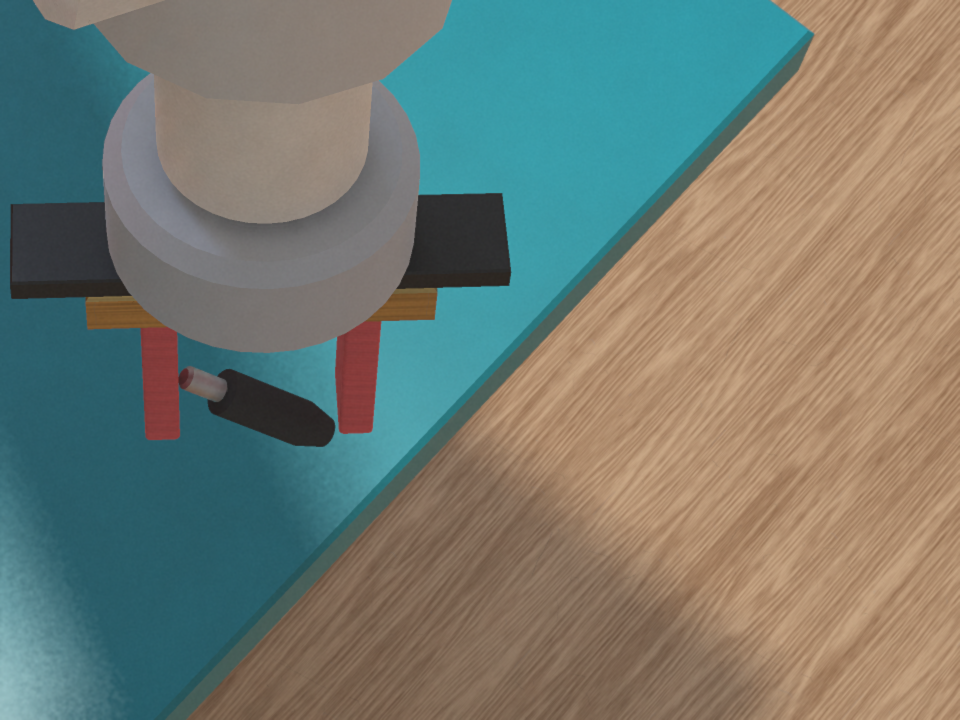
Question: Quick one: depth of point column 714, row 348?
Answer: around 159.5 cm

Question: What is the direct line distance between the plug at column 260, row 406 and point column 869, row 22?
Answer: around 114.0 cm

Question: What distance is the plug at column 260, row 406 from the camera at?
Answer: around 62.3 cm

